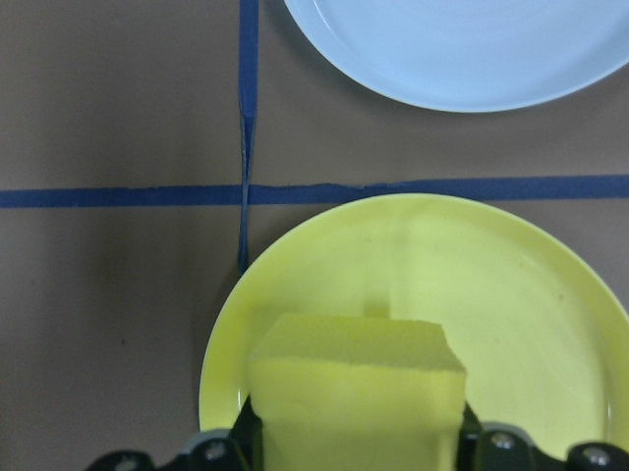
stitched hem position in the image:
Not in frame
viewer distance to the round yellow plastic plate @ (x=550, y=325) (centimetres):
19.8
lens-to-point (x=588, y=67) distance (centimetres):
19.4
